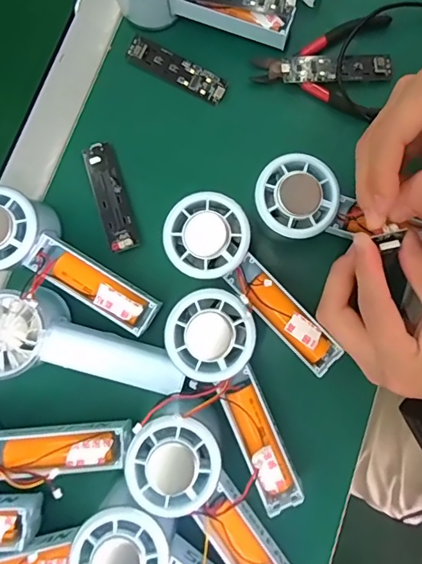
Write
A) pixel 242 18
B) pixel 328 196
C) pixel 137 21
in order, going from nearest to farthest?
pixel 328 196
pixel 242 18
pixel 137 21

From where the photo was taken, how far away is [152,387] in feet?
1.13

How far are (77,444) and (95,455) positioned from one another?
14 mm

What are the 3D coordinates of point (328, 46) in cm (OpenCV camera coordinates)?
(9.7, -19.5, 34.8)

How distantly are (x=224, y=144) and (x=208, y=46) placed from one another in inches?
3.29

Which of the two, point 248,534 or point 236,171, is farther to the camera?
point 236,171

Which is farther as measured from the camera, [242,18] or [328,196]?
[242,18]

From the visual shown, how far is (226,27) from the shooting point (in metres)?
0.36

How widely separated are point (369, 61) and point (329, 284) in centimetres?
19.8

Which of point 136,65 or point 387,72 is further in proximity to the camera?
point 136,65

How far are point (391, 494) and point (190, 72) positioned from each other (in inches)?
18.50

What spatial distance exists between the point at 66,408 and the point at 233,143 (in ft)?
0.80

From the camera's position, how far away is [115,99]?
384 mm

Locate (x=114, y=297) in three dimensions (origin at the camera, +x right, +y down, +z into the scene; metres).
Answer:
(-0.067, 0.007, 0.346)

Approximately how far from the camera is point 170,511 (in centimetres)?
31.3

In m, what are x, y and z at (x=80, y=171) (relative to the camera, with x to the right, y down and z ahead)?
(-0.106, -0.093, 0.385)

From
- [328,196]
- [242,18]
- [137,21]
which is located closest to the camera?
[328,196]

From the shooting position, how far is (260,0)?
1.088ft

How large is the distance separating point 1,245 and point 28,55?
898 mm

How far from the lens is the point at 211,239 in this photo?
309mm

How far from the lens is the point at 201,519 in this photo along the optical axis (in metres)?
0.33

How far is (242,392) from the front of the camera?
332 millimetres

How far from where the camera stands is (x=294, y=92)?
0.36 meters
